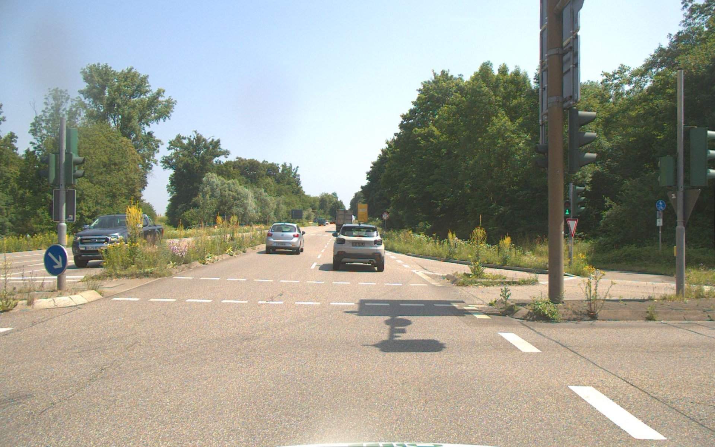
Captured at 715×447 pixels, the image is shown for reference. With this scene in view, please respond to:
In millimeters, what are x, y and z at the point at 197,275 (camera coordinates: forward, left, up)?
(17198, 4728, -1503)

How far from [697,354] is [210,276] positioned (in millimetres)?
12664

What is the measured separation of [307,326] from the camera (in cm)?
924

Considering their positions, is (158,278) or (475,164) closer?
(158,278)

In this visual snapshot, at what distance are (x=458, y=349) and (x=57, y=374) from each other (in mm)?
4584

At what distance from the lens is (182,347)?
300 inches

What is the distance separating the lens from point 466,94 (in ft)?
143

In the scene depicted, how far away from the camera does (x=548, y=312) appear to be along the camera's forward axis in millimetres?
10231

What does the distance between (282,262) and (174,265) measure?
686 cm

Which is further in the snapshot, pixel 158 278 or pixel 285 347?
pixel 158 278

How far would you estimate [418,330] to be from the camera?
8.96 metres

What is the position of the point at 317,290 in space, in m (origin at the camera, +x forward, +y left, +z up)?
(14.47, 1.09, -1.61)

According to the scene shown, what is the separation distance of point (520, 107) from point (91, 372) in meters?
36.0

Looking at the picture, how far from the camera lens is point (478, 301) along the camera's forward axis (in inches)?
514

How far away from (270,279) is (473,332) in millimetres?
8982

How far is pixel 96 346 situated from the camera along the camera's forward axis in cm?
745

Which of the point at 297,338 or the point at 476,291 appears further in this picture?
the point at 476,291

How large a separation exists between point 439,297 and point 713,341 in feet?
19.6

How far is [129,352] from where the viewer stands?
725cm

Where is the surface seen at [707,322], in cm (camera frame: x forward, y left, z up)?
(1020, -584, -166)

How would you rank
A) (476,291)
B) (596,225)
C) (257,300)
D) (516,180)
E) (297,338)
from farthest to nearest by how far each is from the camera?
(516,180) > (596,225) > (476,291) > (257,300) > (297,338)

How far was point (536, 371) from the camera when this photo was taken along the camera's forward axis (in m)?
6.52

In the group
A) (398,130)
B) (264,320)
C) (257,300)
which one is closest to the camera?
(264,320)
